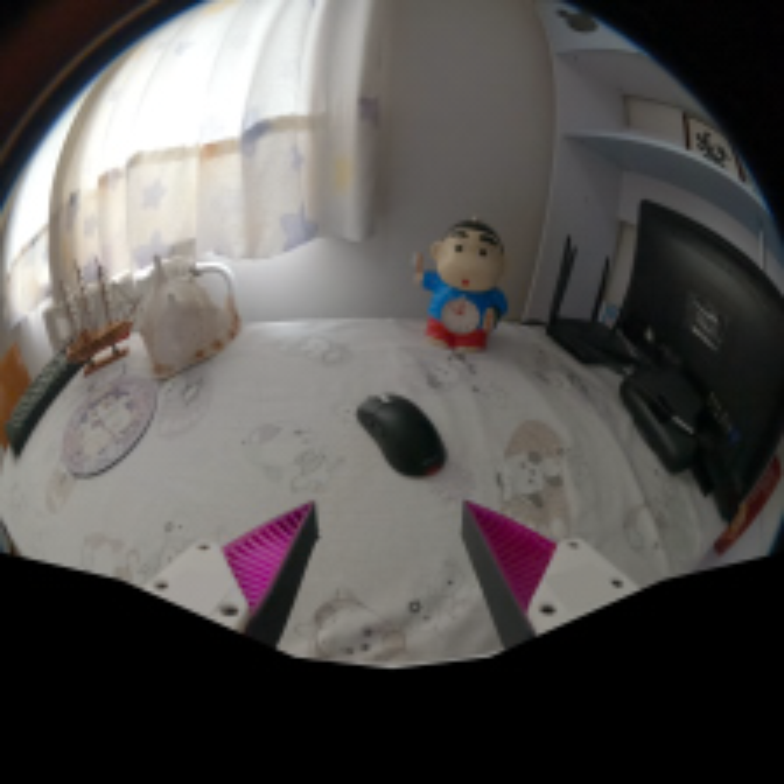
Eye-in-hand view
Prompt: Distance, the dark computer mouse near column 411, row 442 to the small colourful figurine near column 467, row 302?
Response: 26.6 centimeters

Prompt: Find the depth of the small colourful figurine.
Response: 47.0 centimeters

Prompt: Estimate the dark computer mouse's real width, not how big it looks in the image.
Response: 5.8 centimeters

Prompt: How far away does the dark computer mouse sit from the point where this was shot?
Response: 32.2 centimeters

